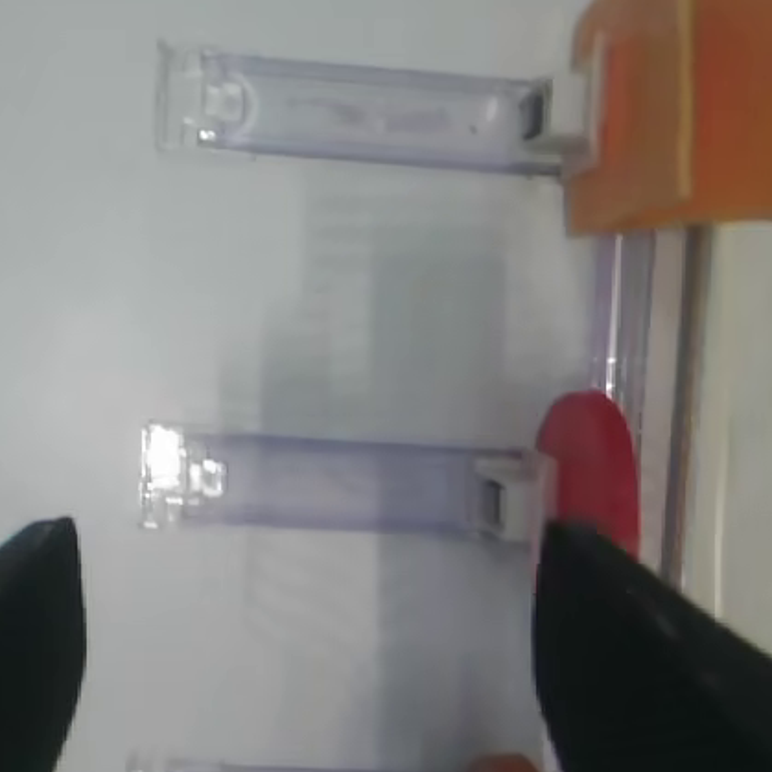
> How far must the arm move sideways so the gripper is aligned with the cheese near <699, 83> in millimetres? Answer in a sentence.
Lining my fingers up with the cheese near <699, 83> takes a sideways move of 111 millimeters right.
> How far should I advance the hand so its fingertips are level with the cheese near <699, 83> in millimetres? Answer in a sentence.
The fingertips would draw level with the cheese near <699, 83> after a forward move of 159 millimeters.
